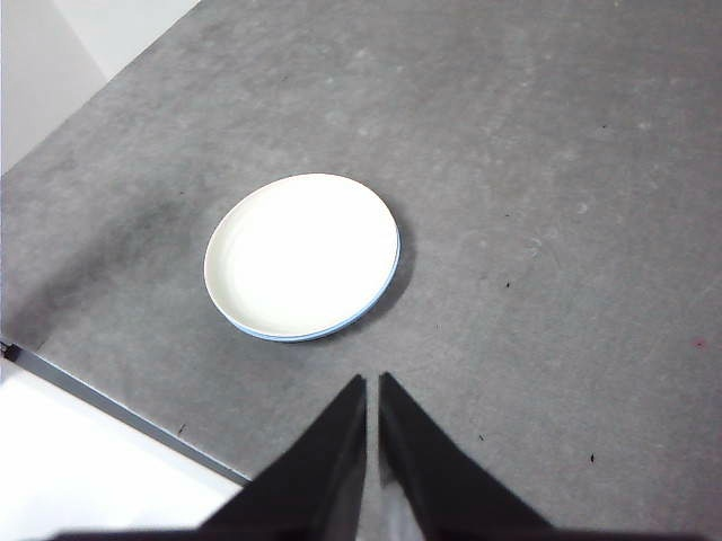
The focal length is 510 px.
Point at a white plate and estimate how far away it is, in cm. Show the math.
Location: (301, 256)
Endpoints: (217, 306), (387, 208)
Apparent span = sqrt((387 - 217)^2 + (306 - 208)^2) = 196 px
Actual span: about 20.0 cm
Depth = focal length * actual span / apparent span = 510 * 20.0 / 196 = 52.0 cm
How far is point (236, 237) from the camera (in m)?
0.57
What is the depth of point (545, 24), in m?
0.70
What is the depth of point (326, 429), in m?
0.09
